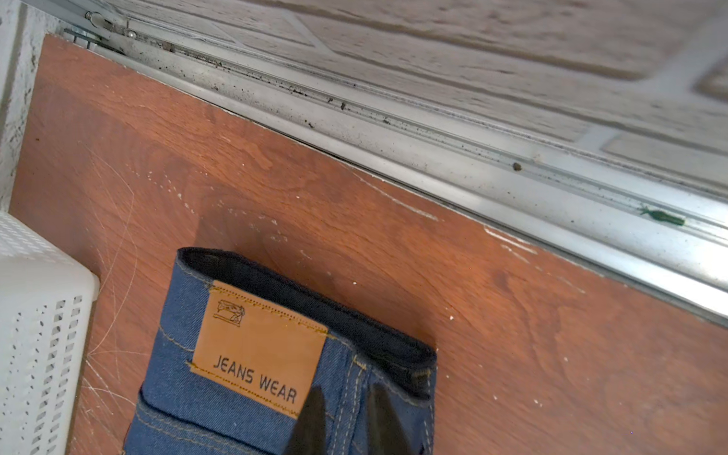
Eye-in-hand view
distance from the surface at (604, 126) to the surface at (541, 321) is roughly 3.4 inches
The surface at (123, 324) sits 10.8 inches from the camera.
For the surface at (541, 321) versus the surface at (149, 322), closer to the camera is the surface at (541, 321).
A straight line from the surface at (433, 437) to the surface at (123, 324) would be 10.6 inches long.
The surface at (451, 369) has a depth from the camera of 6.8 inches.
